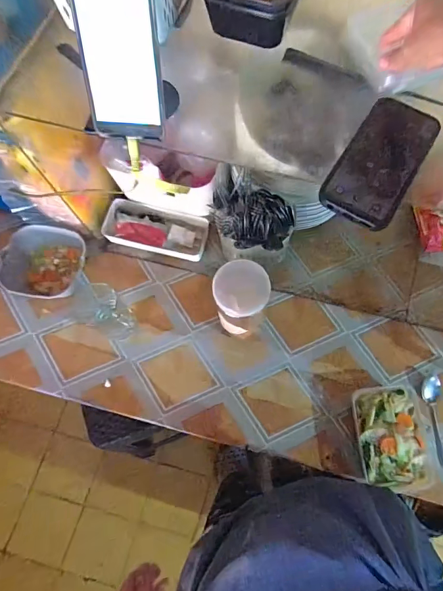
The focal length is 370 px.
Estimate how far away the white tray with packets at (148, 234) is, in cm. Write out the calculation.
Opposite edges: (104, 217), (206, 243)
True span parallel to the image plane ≈ 21.4 cm
Span in pixels = sqrt((206 - 104)^2 + (243 - 217)^2) = 105 px
Depth = focal length * true span / span in pixels = 370 * 21.4 / 105 = 75.4 cm
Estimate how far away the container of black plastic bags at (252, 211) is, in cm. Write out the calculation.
Opposite edges: (228, 164), (228, 260)
True span parallel to the image plane ≈ 17.8 cm
Span in pixels = 260 - 164 = 96 px
Depth = focal length * true span / span in pixels = 370 * 17.8 / 96 = 68.6 cm
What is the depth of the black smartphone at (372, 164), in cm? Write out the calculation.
Opposite edges: (410, 106), (348, 220)
True span parallel to the image plane ≈ 14.4 cm
Span in pixels = sqrt((410 - 348)^2 + (220 - 106)^2) = 130 px
Depth = focal length * true span / span in pixels = 370 * 14.4 / 130 = 41.0 cm
